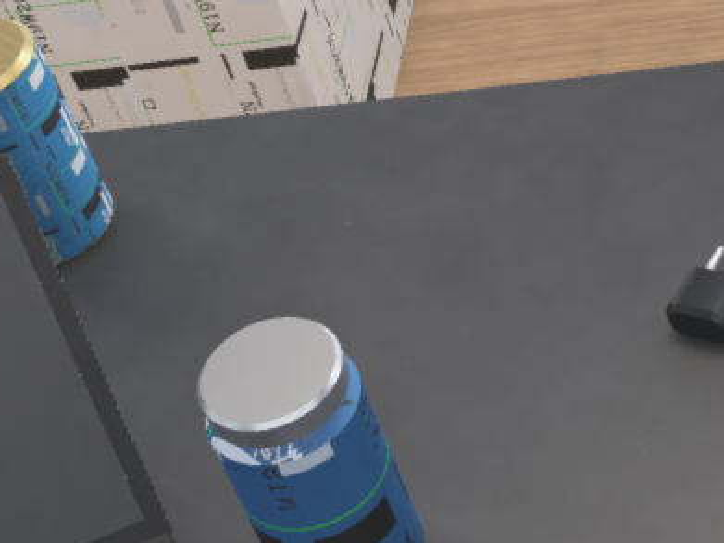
1. Please report the distance between the lens and the can seen at [17, 113]. [inches] Round it.
Roughly 46 inches
2. Report the point-to-point distance between the charger seen at [713, 301] and the jar seen at [310, 466]. [inches] Round it.
Roughly 9 inches
3. How far is the jar seen at [310, 466] from me, looking through this camera in inches? Round it.
Roughly 37 inches
4. In three-dimensional space, how far apart are point [239, 410] and the can seen at [17, 113] in inches? Round it.
Roughly 11 inches
5. Looking at this photo, what's the depth of the charger seen at [713, 301] in inches? Round it.
Roughly 42 inches
6. Could you estimate how far point [628, 234] is from the camera in inches? Round it.
Roughly 45 inches
7. Tell me the distance from the viewpoint to point [45, 215]. [inches] Round it.
Roughly 48 inches
